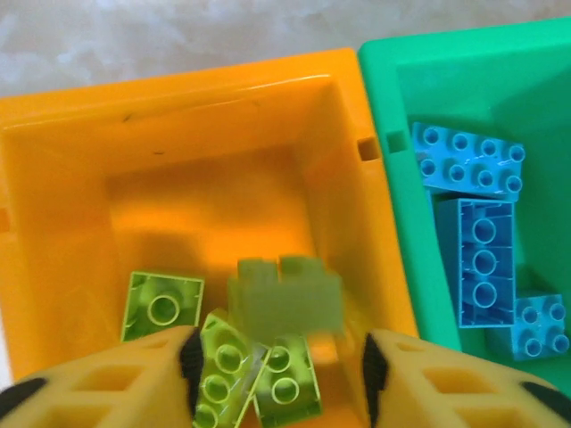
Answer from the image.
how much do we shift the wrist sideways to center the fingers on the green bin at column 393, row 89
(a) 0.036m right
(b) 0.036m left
a
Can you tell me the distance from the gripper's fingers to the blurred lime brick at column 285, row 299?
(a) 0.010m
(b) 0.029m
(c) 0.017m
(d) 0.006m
b
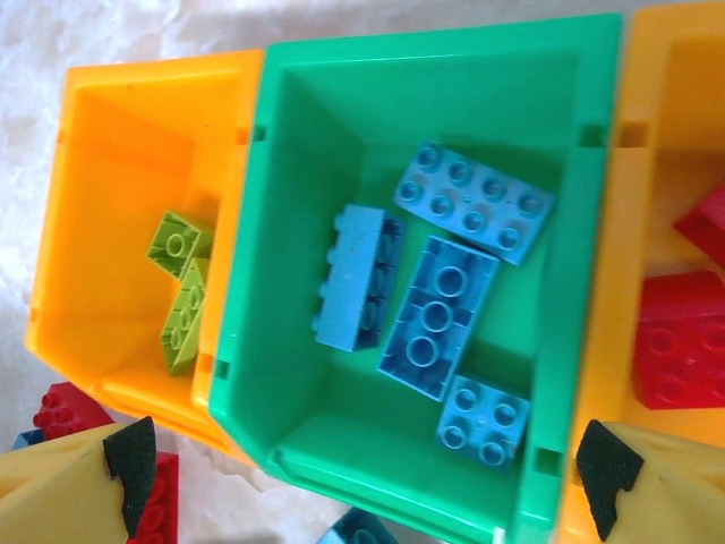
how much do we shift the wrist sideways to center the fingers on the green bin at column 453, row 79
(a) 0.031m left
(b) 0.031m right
b
